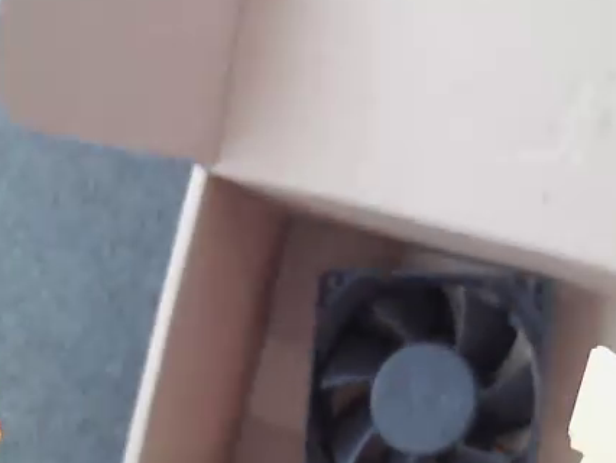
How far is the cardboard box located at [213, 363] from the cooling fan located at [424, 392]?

The estimated distance from the cooling fan located at [424, 392] to the cardboard box located at [213, 363] is 8.5 cm.

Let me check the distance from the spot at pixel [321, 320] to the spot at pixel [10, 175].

The 3D distance between the spot at pixel [321, 320] and the spot at pixel [10, 175] comes to 20.6 cm.

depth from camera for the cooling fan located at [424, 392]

The camera sees the cooling fan located at [424, 392] at a depth of 28.0 cm.

